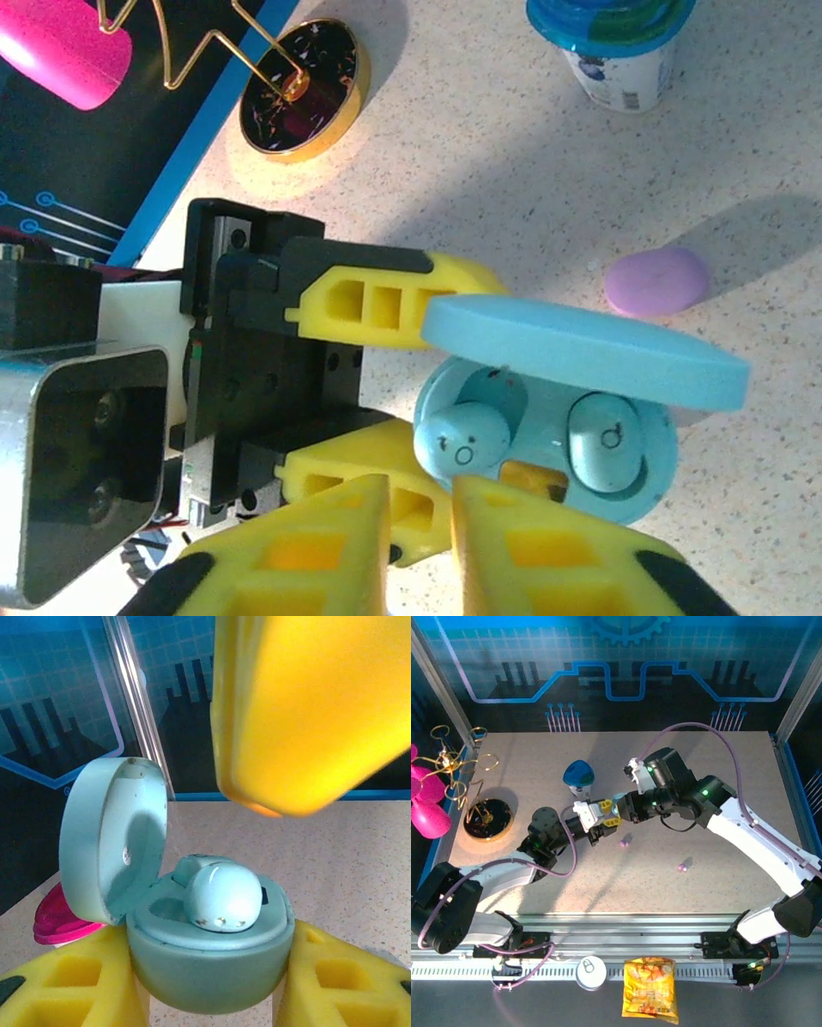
What is the separation between the fingertips and the light blue charging case @ 565,443?
A. 3.8 centimetres
B. 14.9 centimetres
C. 7.5 centimetres
Answer:
A.
